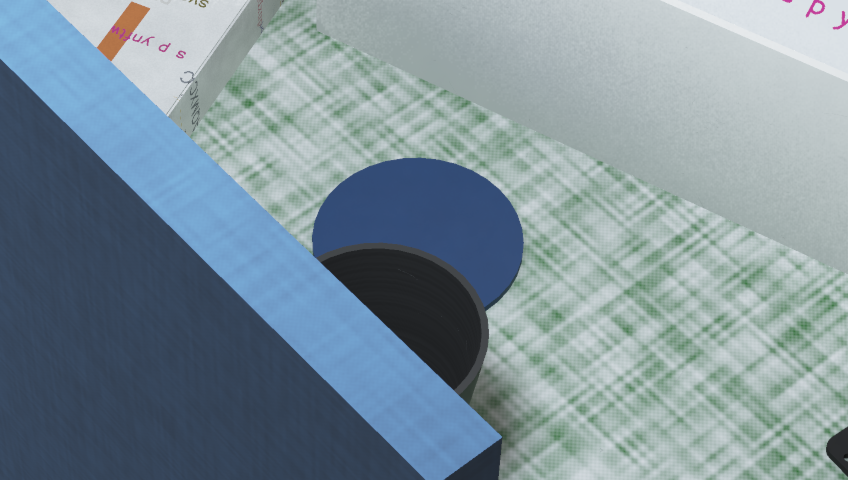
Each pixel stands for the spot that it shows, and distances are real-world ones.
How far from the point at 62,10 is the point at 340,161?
0.150 meters

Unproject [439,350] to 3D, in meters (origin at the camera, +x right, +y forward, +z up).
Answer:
(0.007, 1.059, -0.046)

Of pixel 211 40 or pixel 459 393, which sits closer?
pixel 459 393

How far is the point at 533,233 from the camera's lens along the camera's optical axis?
1.165 m

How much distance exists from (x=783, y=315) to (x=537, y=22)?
0.567 ft

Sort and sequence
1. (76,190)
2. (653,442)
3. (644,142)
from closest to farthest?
(76,190) < (653,442) < (644,142)

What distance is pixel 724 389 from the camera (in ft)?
3.655

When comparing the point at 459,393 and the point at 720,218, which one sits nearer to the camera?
the point at 459,393

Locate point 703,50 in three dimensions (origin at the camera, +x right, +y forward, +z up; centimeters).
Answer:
(12.2, 110.1, 8.3)

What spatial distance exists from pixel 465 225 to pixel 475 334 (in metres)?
0.147

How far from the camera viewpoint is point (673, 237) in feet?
3.824

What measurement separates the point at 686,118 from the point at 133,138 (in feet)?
1.874

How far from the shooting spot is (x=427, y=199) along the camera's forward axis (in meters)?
1.170

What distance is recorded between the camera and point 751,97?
3.628 feet

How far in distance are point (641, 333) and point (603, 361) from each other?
2.4 cm

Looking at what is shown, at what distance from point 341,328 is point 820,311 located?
0.608 metres

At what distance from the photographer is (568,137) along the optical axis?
119.3 centimetres

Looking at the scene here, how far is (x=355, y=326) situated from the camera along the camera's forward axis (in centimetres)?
56.8

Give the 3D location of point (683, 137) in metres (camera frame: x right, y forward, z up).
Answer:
(0.118, 1.149, 0.047)

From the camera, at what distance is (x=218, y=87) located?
1.207 meters

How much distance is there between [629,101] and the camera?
1.151 metres

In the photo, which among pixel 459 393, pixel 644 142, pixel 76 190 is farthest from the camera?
pixel 644 142
